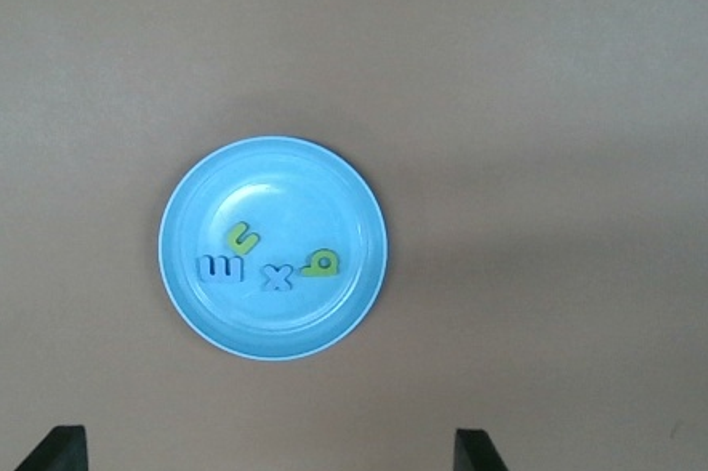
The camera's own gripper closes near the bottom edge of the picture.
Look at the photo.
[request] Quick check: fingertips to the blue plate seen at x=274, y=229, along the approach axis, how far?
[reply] 15.8 inches
